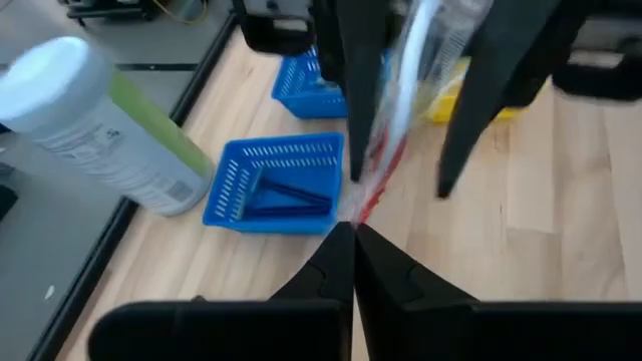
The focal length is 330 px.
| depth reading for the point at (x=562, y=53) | 11.8 centimetres. |
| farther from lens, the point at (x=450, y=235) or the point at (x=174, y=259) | The point at (x=174, y=259). |
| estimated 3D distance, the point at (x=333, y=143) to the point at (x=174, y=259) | 25.1 centimetres. |
